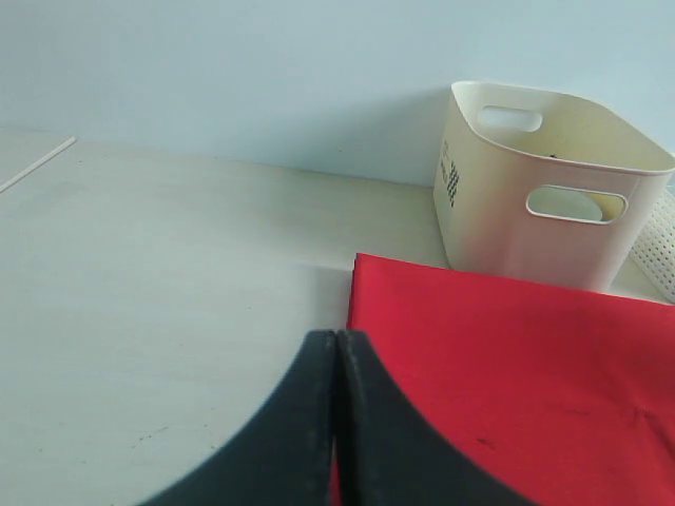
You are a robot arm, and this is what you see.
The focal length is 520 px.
Give me the depth of the bin at <506, 211>. Roughly is fine. 44 centimetres
How far off is pixel <140, 175> from whoever took this picture? Roughly is fine. 62 centimetres
What distance separates pixel <58, 151> from the camera? Roughly is fine. 65 centimetres
What's the depth to pixel <141, 144>? Roughly is fine. 68 centimetres
Which of the two, pixel <652, 456> or pixel <394, 218>, is further from the camera? Pixel <394, 218>
Does the camera see pixel <302, 232> from a shorter distance than pixel <593, 323>? No
